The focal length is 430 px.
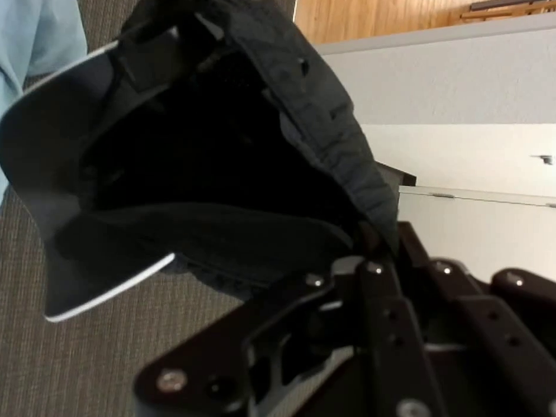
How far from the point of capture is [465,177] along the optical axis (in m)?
2.15

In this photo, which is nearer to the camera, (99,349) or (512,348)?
(512,348)

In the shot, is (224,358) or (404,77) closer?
(224,358)

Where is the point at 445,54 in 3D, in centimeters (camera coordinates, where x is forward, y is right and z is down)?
(125.0, 49.4, -45.5)

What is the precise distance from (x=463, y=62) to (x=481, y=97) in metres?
0.12

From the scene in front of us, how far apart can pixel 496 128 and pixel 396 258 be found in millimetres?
1221

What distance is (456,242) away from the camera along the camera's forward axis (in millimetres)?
2567

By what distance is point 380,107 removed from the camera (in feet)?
4.56

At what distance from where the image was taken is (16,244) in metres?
1.11

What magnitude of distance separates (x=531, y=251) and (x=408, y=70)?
59.94 inches

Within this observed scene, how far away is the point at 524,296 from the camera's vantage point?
111 millimetres

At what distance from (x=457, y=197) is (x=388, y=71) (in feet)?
4.80

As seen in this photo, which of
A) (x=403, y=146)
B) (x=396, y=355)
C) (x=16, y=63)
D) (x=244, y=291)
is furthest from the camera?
(x=403, y=146)

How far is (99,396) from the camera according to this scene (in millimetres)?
1306

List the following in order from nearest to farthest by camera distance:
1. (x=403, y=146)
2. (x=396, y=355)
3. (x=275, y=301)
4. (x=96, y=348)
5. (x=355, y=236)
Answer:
(x=396, y=355) < (x=275, y=301) < (x=355, y=236) < (x=96, y=348) < (x=403, y=146)

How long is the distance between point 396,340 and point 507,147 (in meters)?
1.51

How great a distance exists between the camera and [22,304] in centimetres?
113.6

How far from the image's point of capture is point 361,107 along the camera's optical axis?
56.78 inches

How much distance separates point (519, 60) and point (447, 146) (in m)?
0.48

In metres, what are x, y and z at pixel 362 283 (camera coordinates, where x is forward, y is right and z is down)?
(0.119, 0.024, 0.021)

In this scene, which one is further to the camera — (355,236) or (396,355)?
(355,236)

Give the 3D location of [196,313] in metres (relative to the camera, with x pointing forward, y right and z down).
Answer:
(1.543, -0.282, 0.369)

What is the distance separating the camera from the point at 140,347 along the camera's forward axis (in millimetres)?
1394
